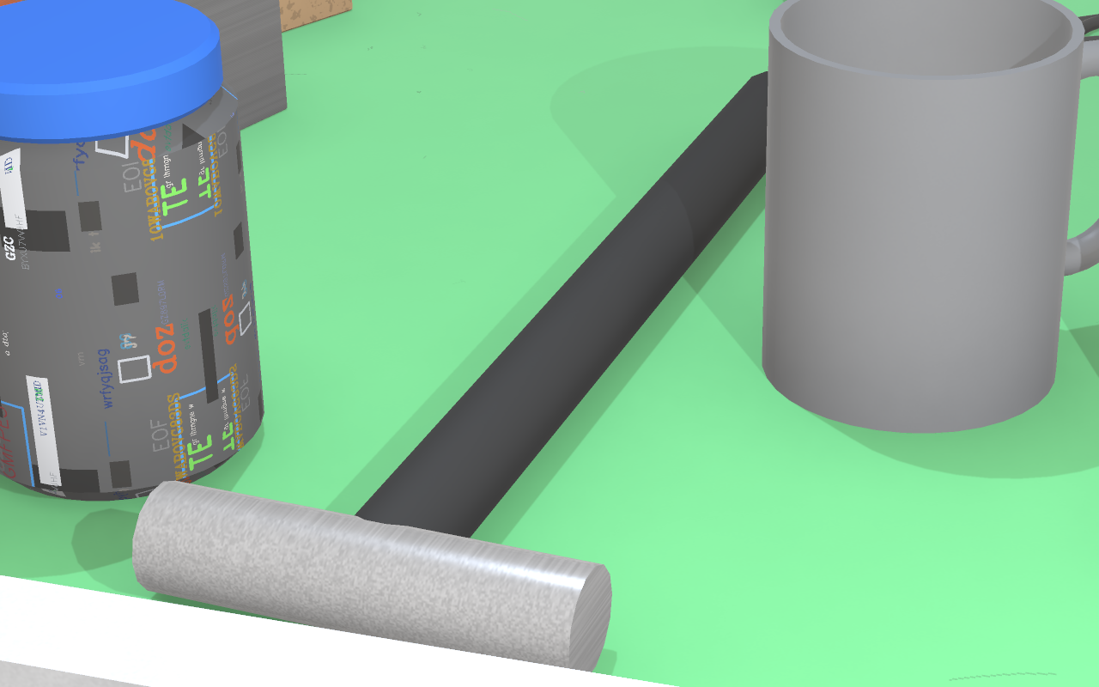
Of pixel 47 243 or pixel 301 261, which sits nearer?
pixel 47 243

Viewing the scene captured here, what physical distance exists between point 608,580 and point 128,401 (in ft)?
0.444

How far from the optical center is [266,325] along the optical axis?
2.289 feet

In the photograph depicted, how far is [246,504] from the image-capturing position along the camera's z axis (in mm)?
554

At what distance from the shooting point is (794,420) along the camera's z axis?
639 mm

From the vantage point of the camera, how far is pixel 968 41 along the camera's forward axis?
66.0 centimetres

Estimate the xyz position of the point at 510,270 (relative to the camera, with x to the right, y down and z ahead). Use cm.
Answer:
(-1.2, -2.2, 72.7)

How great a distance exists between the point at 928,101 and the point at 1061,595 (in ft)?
0.412

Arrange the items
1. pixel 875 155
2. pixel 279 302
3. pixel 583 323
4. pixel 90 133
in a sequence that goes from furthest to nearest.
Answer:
1. pixel 279 302
2. pixel 583 323
3. pixel 875 155
4. pixel 90 133

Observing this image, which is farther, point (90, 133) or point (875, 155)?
point (875, 155)

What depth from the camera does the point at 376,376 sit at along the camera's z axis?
66.7 centimetres

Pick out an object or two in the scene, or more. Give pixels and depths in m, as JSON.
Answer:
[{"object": "hammer", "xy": [468, 461], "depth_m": 0.576}]

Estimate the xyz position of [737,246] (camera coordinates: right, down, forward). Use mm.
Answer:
(58, -30, 740)

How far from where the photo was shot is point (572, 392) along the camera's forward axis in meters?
0.625

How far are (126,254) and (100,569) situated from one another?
0.253 feet

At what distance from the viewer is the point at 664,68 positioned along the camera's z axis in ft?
2.896

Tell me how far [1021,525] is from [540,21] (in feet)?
1.323

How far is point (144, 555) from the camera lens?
21.84 inches
